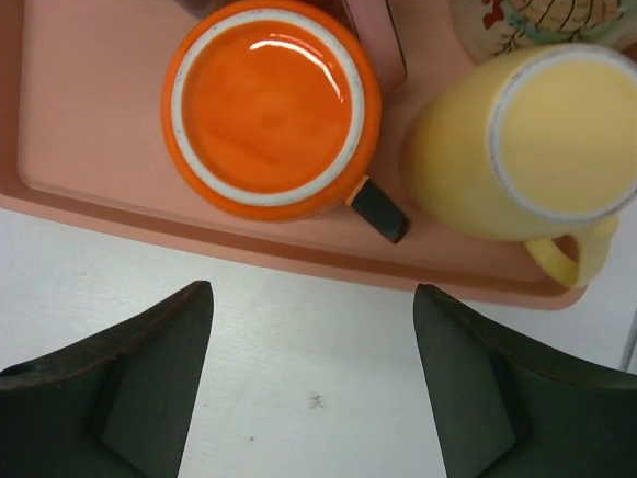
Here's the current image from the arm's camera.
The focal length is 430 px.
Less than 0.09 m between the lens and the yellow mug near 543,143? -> no
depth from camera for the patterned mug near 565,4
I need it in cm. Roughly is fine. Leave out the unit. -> 15
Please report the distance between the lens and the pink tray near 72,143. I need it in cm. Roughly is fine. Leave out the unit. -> 25
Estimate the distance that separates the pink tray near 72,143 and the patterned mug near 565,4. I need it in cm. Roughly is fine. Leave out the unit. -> 25
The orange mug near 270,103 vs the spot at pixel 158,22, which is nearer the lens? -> orange mug near 270,103
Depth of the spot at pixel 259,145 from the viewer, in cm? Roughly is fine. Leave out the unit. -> 16
